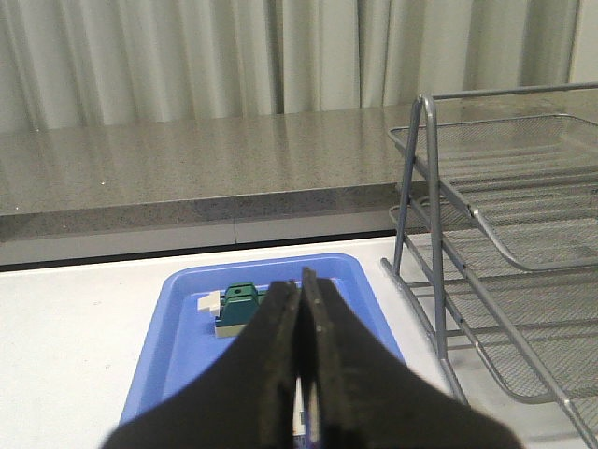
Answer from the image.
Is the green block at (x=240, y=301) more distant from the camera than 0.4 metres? Yes
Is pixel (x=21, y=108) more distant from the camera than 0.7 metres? Yes
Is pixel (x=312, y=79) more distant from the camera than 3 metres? No
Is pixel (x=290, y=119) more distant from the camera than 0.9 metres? Yes
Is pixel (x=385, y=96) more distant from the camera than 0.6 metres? Yes
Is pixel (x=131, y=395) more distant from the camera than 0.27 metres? Yes
